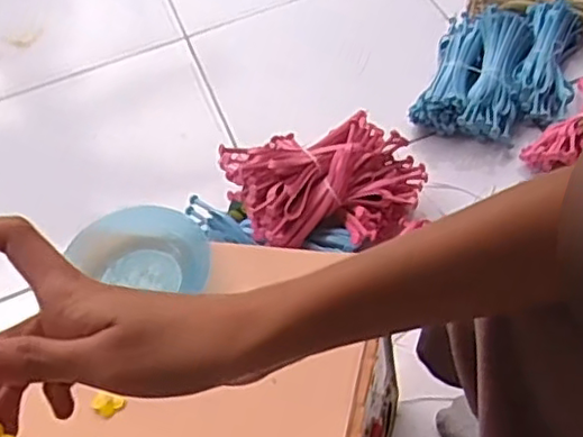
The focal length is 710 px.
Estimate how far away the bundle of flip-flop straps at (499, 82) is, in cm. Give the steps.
Edge pixels: (509, 10), (482, 139)
Real span ≈ 18.6 cm
Apparent span = √((509 - 482)² + (139 - 10)²) = 132 px
Depth = focal length × real span / apparent span = 710 × 18.6 / 132 = 100.0 cm
